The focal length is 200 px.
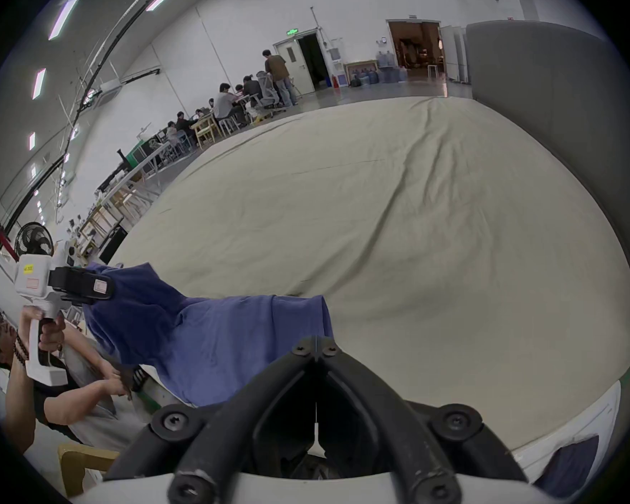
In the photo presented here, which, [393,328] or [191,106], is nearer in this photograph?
[393,328]

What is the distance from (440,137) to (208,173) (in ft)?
3.20

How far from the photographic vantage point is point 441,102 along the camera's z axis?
2.418 feet

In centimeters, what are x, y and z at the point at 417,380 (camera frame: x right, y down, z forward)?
(11.6, 14.5, 18.1)

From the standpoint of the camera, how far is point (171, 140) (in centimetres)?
450.5

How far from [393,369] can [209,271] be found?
0.39 metres

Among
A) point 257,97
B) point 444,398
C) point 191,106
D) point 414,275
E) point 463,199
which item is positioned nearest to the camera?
point 444,398

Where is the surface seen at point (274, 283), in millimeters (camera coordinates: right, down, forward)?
(-66, 51, 329)

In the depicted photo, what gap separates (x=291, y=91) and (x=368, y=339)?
5635 millimetres

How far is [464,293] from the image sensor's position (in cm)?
22.2

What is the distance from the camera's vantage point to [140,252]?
610 millimetres

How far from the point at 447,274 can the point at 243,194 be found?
552mm

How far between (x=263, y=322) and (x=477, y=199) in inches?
16.74

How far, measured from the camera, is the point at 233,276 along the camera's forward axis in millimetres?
368

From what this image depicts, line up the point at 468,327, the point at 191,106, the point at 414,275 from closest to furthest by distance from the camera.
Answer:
the point at 468,327, the point at 414,275, the point at 191,106

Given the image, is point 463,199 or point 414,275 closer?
point 414,275

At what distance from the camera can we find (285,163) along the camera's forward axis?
2.044 ft

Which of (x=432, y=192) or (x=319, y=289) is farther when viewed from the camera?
(x=432, y=192)

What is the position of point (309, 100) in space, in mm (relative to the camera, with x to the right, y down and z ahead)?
(-141, -3886, 4309)

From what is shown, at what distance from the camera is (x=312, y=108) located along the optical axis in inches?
138.38

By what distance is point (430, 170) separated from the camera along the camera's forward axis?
1.307 feet

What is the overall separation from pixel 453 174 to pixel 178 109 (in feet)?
31.69

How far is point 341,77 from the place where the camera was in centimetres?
454.7
